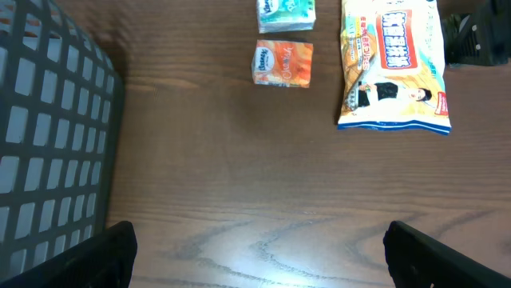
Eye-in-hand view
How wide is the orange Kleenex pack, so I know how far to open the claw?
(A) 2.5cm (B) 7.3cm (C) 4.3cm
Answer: (B) 7.3cm
